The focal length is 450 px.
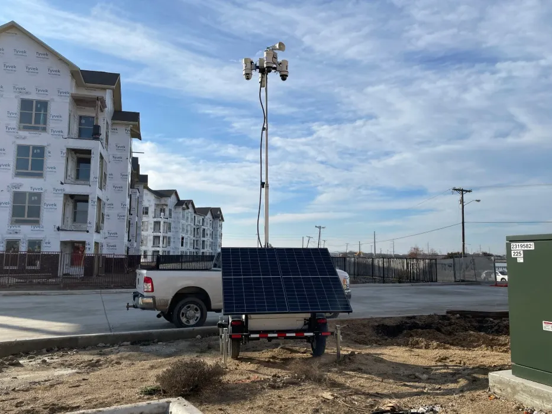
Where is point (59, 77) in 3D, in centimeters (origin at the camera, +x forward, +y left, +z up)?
(3191, 1548, 924)

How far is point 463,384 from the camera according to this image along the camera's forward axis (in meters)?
5.85

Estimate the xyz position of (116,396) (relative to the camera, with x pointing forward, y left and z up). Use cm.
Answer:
(525, 187, -223)

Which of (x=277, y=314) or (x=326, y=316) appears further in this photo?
(x=326, y=316)

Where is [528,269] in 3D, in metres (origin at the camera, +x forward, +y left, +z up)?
(4.94, -2.80, -0.69)

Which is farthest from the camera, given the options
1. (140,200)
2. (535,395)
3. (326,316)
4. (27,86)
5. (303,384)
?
(140,200)

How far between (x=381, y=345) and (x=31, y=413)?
6447 millimetres

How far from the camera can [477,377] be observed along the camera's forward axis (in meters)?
6.13

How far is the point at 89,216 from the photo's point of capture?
32278mm

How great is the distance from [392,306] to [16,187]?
87.0 feet

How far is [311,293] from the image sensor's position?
734 cm

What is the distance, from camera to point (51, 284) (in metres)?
23.7

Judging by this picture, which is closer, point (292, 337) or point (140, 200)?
point (292, 337)

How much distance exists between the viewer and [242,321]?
715 cm

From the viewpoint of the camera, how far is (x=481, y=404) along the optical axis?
5.02 metres

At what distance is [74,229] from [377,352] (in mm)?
29926

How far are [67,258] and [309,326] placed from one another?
21924 millimetres

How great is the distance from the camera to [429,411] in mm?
4832

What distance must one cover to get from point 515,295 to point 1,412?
5809 millimetres

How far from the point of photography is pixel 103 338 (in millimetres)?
8827

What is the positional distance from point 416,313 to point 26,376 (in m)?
10.9

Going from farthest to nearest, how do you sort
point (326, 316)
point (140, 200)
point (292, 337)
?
point (140, 200)
point (326, 316)
point (292, 337)
